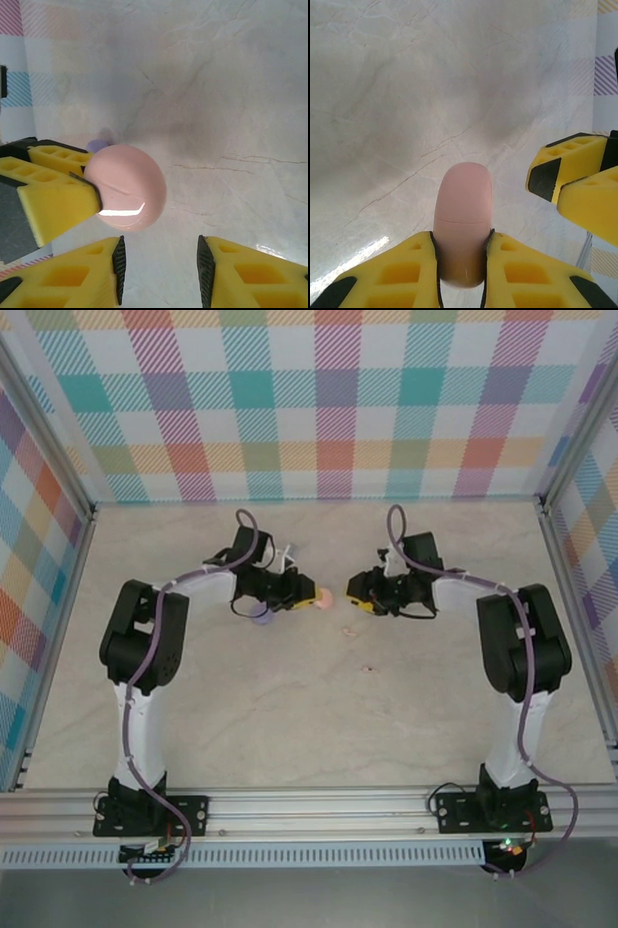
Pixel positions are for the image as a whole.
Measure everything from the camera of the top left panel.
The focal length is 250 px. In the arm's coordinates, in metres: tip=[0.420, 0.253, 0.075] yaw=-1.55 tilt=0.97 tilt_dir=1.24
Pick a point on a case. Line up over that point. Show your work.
Case: pixel (129, 192)
Where the gripper would land: (260, 209)
Offset right in the picture ≈ -0.039 m
Offset up in the picture ≈ 0.010 m
Picture right, in the arm's axes = (cos(yaw), sin(yaw)) = (cos(-1.55), sin(-1.55)) = (0.021, -1.000)
Picture up, in the arm's axes = (-sin(yaw), cos(yaw)) = (1.000, 0.021)
Move = offset right × picture right + offset up × picture up = -0.039 × (0.021, -1.000) + 0.010 × (1.000, 0.021) = (0.009, 0.039) m
New position = tip + move = (0.420, 0.253) + (0.009, 0.039) = (0.429, 0.292) m
Distance to move = √(0.009² + 0.039²) = 0.040 m
Lined up before the move (within 0.02 m)? 0.040 ≥ 0.02, so no
